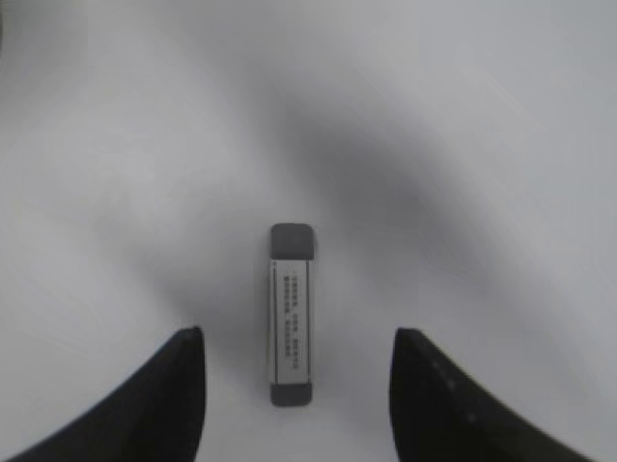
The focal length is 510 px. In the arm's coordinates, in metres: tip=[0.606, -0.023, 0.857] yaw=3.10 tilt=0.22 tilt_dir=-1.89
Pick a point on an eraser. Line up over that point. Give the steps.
Eraser: pixel (291, 240)
Where the gripper would land: (282, 293)
Offset right in the picture ≈ 0.004 m
Offset up in the picture ≈ 0.019 m
Picture right, in the arm's axes = (cos(yaw), sin(yaw)) = (cos(3.10), sin(3.10)) = (-0.999, 0.042)
Picture up, in the arm's axes = (-sin(yaw), cos(yaw)) = (-0.042, -0.999)
Move = offset right × picture right + offset up × picture up = 0.004 × (-0.999, 0.042) + 0.019 × (-0.042, -0.999) = (-0.005, -0.019) m
Goal = tip + move = (0.606, -0.023) + (-0.005, -0.019) = (0.601, -0.042) m
Distance to move = √((-0.005)² + (-0.019)²) = 0.01965 m
Lined up before the move (within 0.02 m)? 0.01965 < 0.02, so yes
